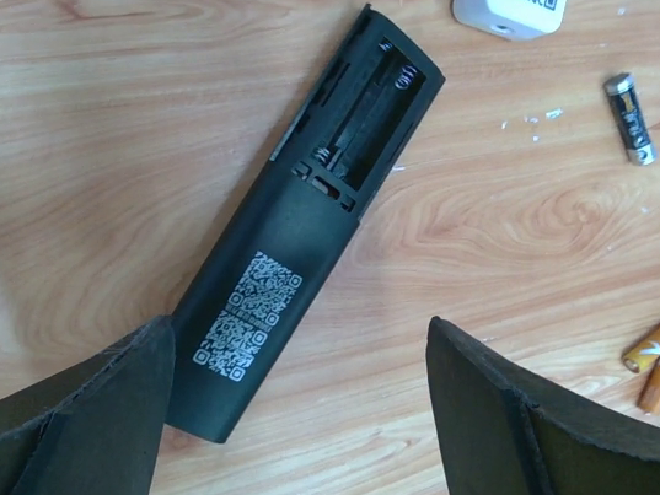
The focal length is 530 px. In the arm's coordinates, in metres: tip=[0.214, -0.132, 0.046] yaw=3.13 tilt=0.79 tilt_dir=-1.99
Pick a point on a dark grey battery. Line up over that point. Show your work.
Dark grey battery: pixel (618, 86)
Where the gripper would land: (269, 303)
Gap right in the picture ≈ 0.156 m
Gap up in the picture ≈ 0.081 m
Picture right, in the arm's axes = (cos(yaw), sin(yaw)) = (cos(3.13), sin(3.13)) = (-1.000, 0.012)
Picture up, in the arm's axes = (-sin(yaw), cos(yaw)) = (-0.012, -1.000)
Move = gap right · picture right + gap up · picture up = 0.156 · (-1.000, 0.012) + 0.081 · (-0.012, -1.000) = (-0.157, -0.079) m
Goal = tip + move = (0.214, -0.132) + (-0.157, -0.079) = (0.057, -0.211) m
Length of the move = √((-0.157)² + (-0.079)²) = 0.176 m
Lined up already (within 0.02 m)? 0.176 ≥ 0.02, so no
